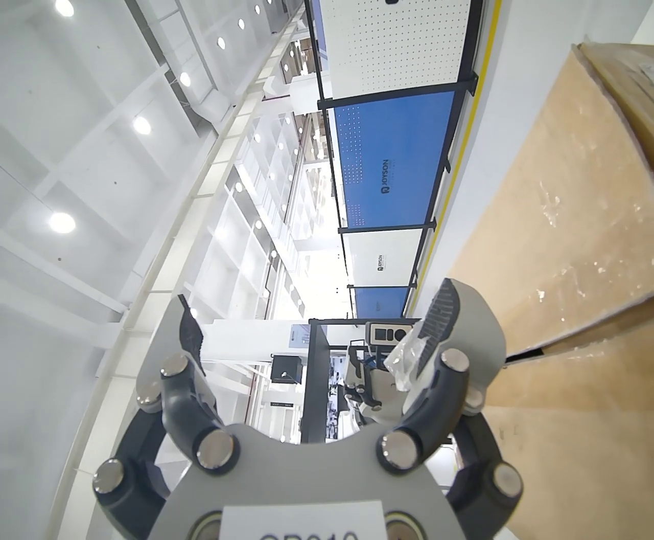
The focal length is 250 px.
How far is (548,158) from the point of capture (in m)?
0.128

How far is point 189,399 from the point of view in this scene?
0.069 meters

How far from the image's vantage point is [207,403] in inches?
2.81

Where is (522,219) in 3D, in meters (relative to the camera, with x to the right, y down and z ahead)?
(0.134, -0.031, 0.152)

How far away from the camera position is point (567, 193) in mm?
113

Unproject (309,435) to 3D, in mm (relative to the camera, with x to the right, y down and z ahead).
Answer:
(-23, 507, 731)

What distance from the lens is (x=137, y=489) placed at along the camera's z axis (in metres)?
0.061

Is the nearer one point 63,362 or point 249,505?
point 249,505

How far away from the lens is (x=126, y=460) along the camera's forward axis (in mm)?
66

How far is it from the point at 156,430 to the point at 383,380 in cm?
25.1

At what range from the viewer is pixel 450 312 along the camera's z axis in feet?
0.290

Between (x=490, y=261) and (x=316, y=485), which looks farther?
(x=490, y=261)

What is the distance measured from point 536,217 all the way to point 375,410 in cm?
24.1

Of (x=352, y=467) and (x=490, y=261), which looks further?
(x=490, y=261)

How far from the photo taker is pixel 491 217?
197mm

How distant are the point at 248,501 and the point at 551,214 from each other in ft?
0.589

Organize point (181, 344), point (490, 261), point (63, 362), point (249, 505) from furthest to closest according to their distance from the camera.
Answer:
1. point (63, 362)
2. point (490, 261)
3. point (181, 344)
4. point (249, 505)

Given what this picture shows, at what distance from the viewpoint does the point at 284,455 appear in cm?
6.0

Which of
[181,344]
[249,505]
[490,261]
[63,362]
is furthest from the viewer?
[63,362]

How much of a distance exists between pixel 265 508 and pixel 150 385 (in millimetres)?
53

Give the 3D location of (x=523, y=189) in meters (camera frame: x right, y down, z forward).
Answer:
(0.136, -0.051, 0.152)

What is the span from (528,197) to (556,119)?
4.5 centimetres

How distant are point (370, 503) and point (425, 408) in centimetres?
2.8
